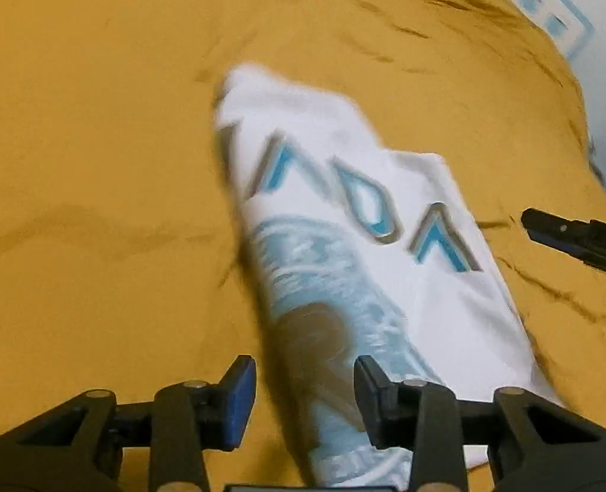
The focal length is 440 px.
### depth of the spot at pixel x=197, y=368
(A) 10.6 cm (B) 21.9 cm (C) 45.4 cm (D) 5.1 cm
B

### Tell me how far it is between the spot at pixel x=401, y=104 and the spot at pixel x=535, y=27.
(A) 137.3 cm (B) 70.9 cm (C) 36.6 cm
A

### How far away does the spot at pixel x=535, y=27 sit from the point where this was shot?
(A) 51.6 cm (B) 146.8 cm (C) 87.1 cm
B

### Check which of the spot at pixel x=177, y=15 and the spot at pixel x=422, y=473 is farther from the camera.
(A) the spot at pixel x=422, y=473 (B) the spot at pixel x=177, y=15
B

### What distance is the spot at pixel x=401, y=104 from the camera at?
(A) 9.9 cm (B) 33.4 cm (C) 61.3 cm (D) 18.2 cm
C

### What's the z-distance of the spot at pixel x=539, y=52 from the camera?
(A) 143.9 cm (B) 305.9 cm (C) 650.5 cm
A

